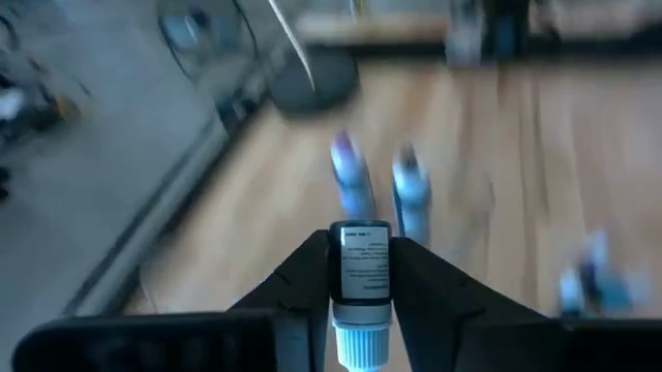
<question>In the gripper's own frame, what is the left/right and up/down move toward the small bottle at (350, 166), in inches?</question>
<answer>0.2 inches to the right; 1.2 inches down</answer>
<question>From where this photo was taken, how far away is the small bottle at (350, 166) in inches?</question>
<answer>approximately 12.3 inches</answer>
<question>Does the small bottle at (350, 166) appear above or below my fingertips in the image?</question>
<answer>above</answer>
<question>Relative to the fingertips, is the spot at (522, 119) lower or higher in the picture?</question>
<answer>higher</answer>
